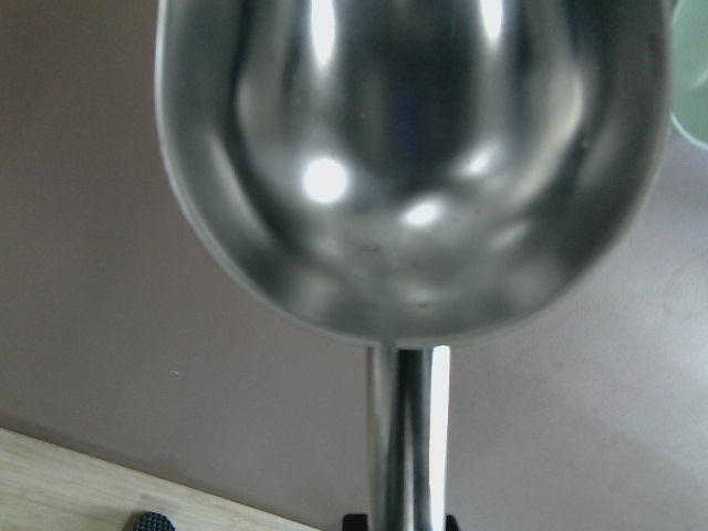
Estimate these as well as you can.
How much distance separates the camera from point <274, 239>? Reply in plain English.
Point <274, 239> sits 12.4cm from the camera.

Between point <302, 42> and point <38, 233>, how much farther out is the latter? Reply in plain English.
Relative to point <302, 42>, point <38, 233> is further back by 17.2cm.

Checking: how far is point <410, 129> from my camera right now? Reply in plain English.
Point <410, 129> sits 11.9cm from the camera.

